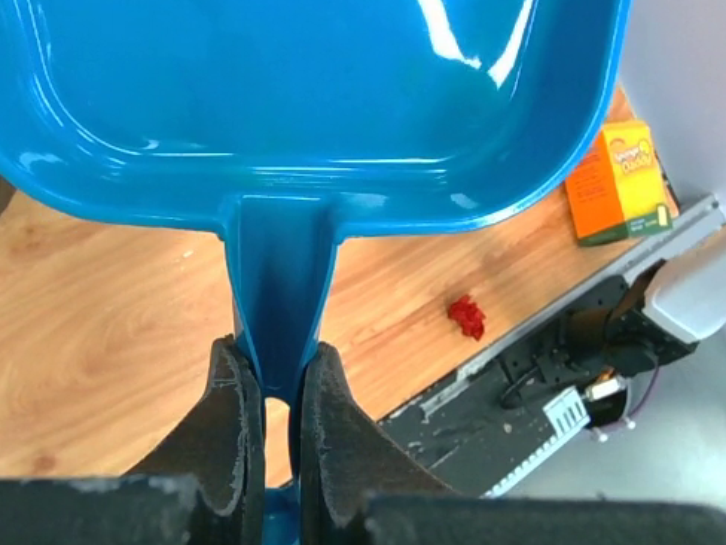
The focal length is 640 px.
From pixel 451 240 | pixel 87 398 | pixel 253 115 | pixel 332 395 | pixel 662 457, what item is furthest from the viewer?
pixel 662 457

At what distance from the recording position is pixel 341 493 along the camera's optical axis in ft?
0.23

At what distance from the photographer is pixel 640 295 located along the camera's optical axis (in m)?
0.58

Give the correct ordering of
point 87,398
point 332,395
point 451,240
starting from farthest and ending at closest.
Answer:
point 451,240
point 87,398
point 332,395

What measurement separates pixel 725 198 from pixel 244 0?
2.903ft

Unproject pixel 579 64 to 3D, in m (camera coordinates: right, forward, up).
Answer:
(0.039, 0.123, 0.038)

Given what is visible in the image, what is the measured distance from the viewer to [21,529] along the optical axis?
30 millimetres

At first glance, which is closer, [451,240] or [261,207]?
[261,207]

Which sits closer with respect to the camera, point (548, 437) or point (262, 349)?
point (262, 349)

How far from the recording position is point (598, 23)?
0.12 meters

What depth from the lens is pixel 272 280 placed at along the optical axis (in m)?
0.12

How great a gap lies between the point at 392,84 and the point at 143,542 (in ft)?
0.37

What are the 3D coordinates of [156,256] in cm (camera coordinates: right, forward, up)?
(-17.2, 52.0, 1.3)

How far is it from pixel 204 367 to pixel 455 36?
17.42 inches

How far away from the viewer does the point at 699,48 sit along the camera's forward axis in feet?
2.65

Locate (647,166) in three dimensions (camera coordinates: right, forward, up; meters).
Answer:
(0.299, 0.718, 0.113)

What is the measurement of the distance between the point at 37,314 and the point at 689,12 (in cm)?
78.4

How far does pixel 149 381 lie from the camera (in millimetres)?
502

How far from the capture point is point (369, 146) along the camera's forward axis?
13.4 centimetres

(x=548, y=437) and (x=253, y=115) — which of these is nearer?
(x=253, y=115)

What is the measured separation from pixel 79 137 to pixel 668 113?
0.89 m

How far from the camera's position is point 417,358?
62.7cm

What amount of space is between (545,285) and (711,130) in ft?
1.06
